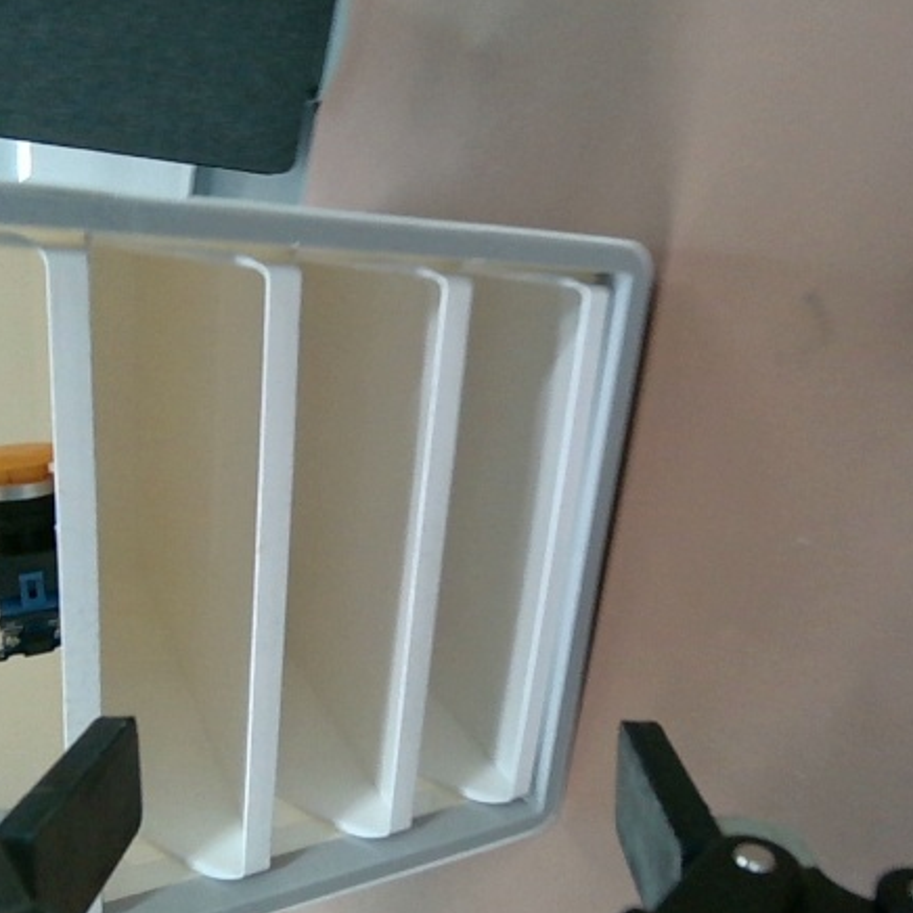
- Find the orange-capped switch. Give the pixel, then the depth in m.
- (13, 551), 0.294 m
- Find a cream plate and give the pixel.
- Not found
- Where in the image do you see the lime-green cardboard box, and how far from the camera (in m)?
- Lime-green cardboard box not found
